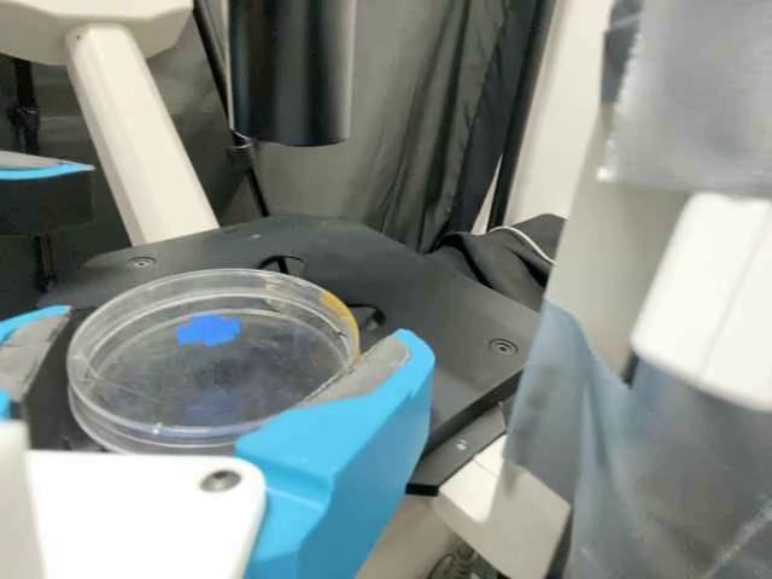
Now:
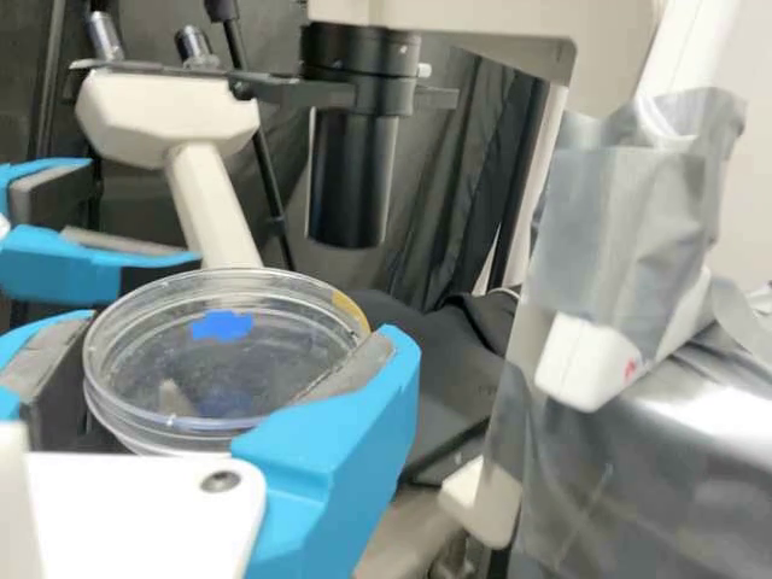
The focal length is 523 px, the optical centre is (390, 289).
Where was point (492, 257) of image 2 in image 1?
[493, 193]
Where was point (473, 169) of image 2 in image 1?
[471, 92]
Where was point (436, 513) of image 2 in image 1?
[433, 519]
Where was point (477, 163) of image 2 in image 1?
[475, 85]
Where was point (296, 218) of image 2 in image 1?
[273, 153]
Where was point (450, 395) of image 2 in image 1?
[450, 354]
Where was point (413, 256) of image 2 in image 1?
[406, 194]
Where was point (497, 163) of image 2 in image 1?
[498, 84]
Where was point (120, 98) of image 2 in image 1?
out of view
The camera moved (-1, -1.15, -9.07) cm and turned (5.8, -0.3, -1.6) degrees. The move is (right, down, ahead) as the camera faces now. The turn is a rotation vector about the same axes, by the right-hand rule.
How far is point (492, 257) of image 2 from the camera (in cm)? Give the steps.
Match in image 1: (493, 193)
Lens distortion: small
Without the rotation = (493, 193) rotated by (-5.8, 0.3, 1.6) degrees = (496, 250)
Disparity in y = 250 - 257 = -7 px, too small to triangulate
Depth by eye ≈ 127.5 cm
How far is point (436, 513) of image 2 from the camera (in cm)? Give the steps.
Match in image 1: (433, 519)
Lens distortion: small
Without the rotation = (433, 519) rotated by (-5.8, 0.3, 1.6) degrees = (431, 587)
Disparity in y = 587 - 513 = 74 px
Pixels from centre = 587 - 289 = 298 px
Depth = (focal length * move down - pixels from centre * move ahead) / disparity = (523 * (-1.15) - 298 * (-9.07)) / 74 = (-601.45 - (-2702.86)) / 74 = 2101.41 / 74 = 28.4 cm
